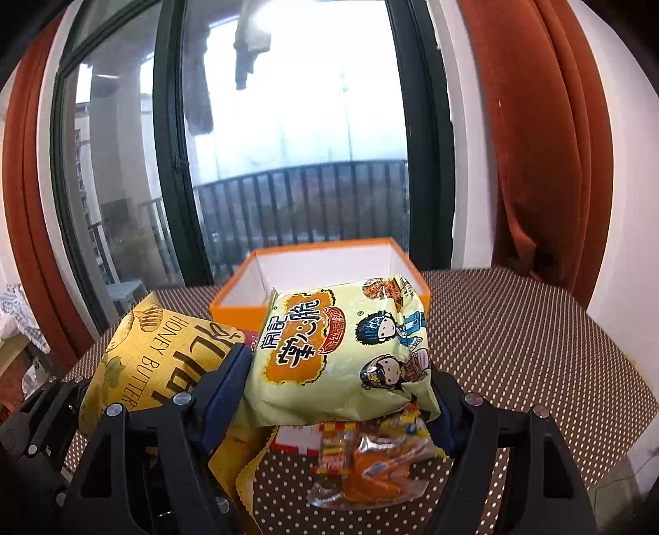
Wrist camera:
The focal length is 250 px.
**Question:** I'd like to know how much farther the point at x=413, y=387 is than the point at x=192, y=446 from where the camera is.
**Answer:** 30 mm

**Question:** Length of the straight line joining the point at x=246, y=375 and the point at x=413, y=387?
**Answer:** 68 mm

**Question:** Distance between the point at x=452, y=296 and the point at x=192, y=119 please
**Answer:** 921 mm

**Question:** Let me know the depth of the point at x=246, y=375.
**Answer:** 99 mm

**Question:** Does the point at x=452, y=296 or the point at x=235, y=232 sit farther from the camera?
**Answer:** the point at x=235, y=232

**Question:** What distance separates the point at x=192, y=119 from the camera?
**Answer:** 616 mm

**Question:** Report the depth value at the point at x=498, y=121.
**Answer:** 399 mm

**Question:** Measure the point at x=498, y=121 to the point at x=235, y=232, straight line.
**Answer:** 840 mm

